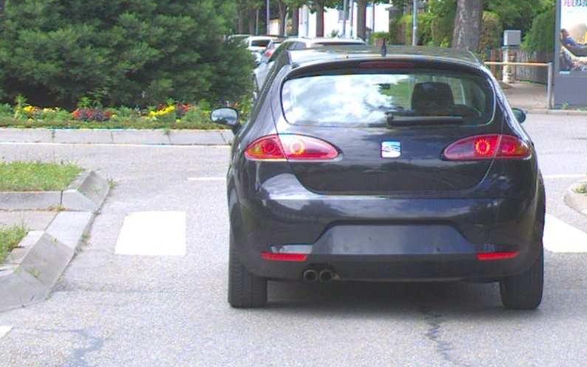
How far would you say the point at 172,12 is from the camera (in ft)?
121

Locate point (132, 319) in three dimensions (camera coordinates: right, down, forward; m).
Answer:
(-0.84, 0.70, 13.35)

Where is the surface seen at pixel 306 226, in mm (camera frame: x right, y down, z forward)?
(64, 216, 12938)

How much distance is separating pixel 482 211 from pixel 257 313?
1.30 meters

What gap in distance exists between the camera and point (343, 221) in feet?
42.3

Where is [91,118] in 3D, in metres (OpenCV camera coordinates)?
(-2.72, -0.88, 34.38)

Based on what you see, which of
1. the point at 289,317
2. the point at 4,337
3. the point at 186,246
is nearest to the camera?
the point at 4,337

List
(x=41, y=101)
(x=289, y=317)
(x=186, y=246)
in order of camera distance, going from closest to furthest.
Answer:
(x=289, y=317), (x=186, y=246), (x=41, y=101)

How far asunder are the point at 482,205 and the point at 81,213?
837cm

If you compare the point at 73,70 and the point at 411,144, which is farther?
the point at 73,70

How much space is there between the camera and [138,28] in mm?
36475

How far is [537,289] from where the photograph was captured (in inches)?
523

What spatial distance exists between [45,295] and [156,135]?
64.5 feet

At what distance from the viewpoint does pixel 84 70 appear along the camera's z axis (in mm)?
36272

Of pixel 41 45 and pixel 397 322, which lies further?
pixel 41 45

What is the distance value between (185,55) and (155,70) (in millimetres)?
725

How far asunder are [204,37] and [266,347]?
25.0 metres

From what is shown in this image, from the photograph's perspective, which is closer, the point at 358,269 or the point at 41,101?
the point at 358,269

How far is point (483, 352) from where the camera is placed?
39.7 ft

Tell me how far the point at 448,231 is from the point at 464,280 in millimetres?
260

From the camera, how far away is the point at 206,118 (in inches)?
1377

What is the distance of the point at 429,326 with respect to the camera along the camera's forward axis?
515 inches

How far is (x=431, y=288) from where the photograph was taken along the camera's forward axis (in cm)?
1302
